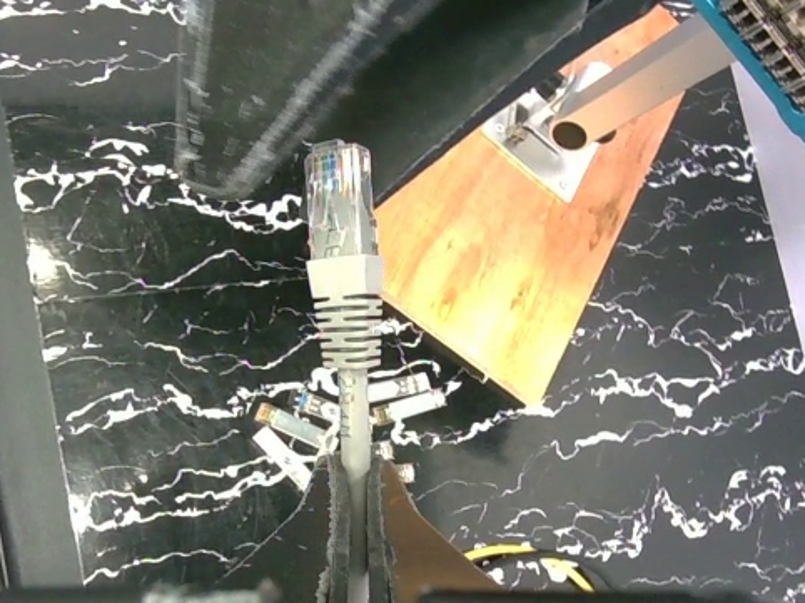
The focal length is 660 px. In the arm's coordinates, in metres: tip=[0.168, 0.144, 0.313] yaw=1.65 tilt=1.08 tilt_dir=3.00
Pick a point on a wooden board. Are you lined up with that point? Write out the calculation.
Wooden board: pixel (491, 264)
Spot straight below the gripper: (359, 474)
Error right in the image: about 0.230 m
Error up in the image: about 0.179 m
Image right, in the arm's axes = (cos(yaw), sin(yaw)) = (cos(1.65), sin(1.65)) = (-0.079, 0.997)
Image up, in the arm's axes = (-sin(yaw), cos(yaw)) = (-0.997, -0.079)
Move = error right * image right + error up * image up = 0.230 * (-0.079, 0.997) + 0.179 * (-0.997, -0.079) = (-0.197, 0.215) m
Goal = tip + move = (0.168, 0.144) + (-0.197, 0.215) = (-0.029, 0.359) m
Length of the move = sqrt((-0.197)^2 + 0.215^2) = 0.292 m
Lined up (within 0.02 m)? 0.292 >= 0.02, so no
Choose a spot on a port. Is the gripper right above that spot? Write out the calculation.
Port: pixel (792, 27)
Spot straight below the gripper: (359, 474)
Error right in the image: about 0.168 m
Error up in the image: about 0.162 m
Image right, in the arm's axes = (cos(yaw), sin(yaw)) = (cos(1.65), sin(1.65)) = (-0.079, 0.997)
Image up, in the arm's axes = (-sin(yaw), cos(yaw)) = (-0.997, -0.079)
Move = error right * image right + error up * image up = 0.168 * (-0.079, 0.997) + 0.162 * (-0.997, -0.079) = (-0.175, 0.155) m
Goal = tip + move = (0.168, 0.144) + (-0.175, 0.155) = (-0.007, 0.299) m
Length of the move = sqrt((-0.175)^2 + 0.155^2) = 0.234 m
Lined up (within 0.02 m)? 0.234 >= 0.02, so no
